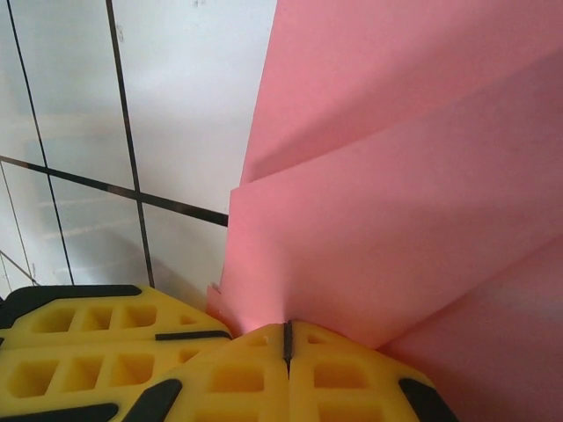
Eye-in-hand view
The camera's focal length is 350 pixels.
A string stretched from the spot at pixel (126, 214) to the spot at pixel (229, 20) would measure 9.2cm.
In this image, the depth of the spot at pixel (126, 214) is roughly 14.3cm.
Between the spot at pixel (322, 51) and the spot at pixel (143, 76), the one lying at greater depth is the spot at pixel (143, 76).
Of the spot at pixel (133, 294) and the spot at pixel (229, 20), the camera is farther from the spot at pixel (133, 294).
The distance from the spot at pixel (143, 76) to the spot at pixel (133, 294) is 7.2cm.
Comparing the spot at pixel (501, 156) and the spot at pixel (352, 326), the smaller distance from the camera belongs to the spot at pixel (501, 156).
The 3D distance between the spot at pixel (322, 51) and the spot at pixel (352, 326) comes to 6.0cm.
